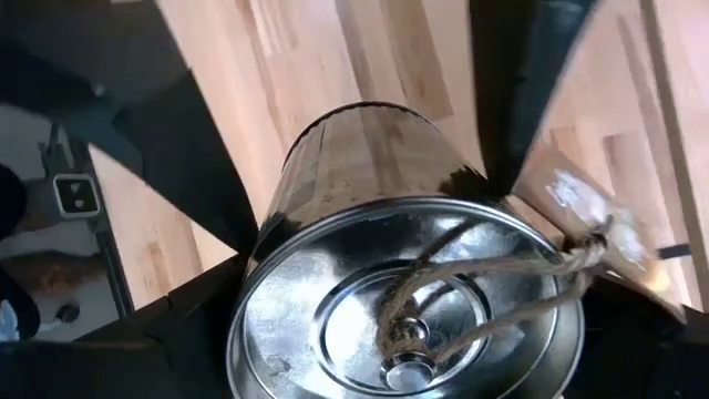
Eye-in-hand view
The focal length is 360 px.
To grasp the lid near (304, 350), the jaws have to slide left.
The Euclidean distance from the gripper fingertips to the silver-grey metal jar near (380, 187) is 44 millimeters.
